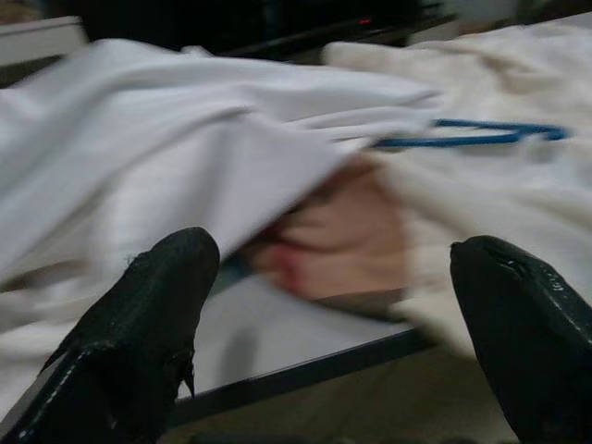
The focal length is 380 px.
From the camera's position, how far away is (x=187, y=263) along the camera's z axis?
8.4 centimetres

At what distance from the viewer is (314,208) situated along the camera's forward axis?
207mm

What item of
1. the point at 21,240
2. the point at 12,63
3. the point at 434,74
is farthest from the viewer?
the point at 12,63

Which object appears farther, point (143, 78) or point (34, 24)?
point (34, 24)

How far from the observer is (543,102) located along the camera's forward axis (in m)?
0.281

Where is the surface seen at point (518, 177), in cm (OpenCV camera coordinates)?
(11.5, -2.4, 19.8)

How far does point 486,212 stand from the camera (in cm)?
18.1

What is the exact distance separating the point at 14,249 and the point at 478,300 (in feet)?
0.614

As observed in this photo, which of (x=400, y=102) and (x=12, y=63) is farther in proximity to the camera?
(x=12, y=63)

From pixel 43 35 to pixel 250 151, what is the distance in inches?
44.95

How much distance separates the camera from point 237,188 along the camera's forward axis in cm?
18.7

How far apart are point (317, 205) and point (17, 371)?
0.152 metres

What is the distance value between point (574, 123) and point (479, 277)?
225mm

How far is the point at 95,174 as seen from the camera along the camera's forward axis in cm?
17.0

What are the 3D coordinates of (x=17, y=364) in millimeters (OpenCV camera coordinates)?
(-113, 57, 147)

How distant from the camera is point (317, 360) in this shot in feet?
0.519

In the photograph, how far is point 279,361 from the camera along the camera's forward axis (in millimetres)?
158
